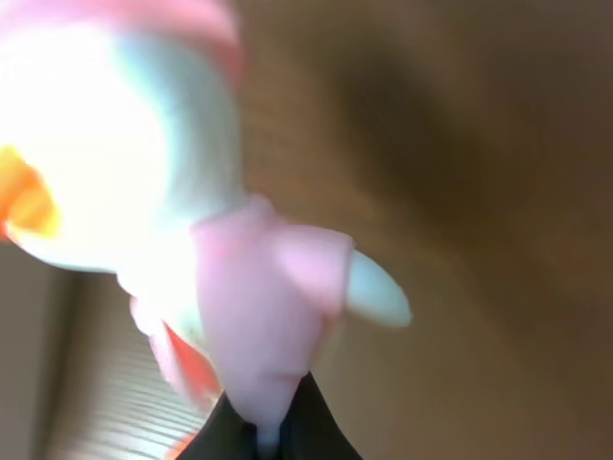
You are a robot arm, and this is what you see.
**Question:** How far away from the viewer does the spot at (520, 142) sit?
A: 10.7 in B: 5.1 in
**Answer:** A: 10.7 in

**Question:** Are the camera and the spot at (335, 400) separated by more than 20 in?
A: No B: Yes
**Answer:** A: No

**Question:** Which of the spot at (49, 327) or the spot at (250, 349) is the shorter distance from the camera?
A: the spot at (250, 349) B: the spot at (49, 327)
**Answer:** A: the spot at (250, 349)

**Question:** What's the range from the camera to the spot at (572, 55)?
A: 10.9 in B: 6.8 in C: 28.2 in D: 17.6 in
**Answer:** A: 10.9 in

